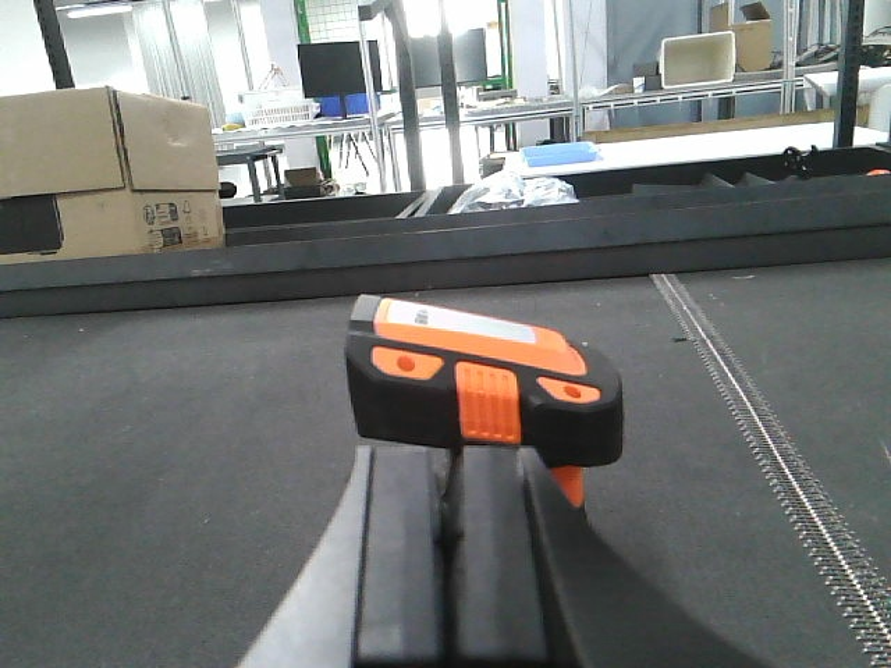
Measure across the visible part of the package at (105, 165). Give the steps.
True size: about 21.7 cm
Opposite edges: (100, 88), (112, 253)
Size in pixels = sqrt((112 - 100)^2 + (253 - 88)^2) = 165 px
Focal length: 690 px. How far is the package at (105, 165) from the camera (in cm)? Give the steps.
Distance from the camera = focal length * true size / size in pixels = 690 * 21.7 / 165 = 90.7 cm
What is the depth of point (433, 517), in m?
0.098
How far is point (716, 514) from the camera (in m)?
0.416
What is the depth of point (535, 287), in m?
0.857
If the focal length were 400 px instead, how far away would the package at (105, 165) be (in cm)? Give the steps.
Distance from the camera = focal length * true size / size in pixels = 400 * 21.7 / 165 = 52.6 cm
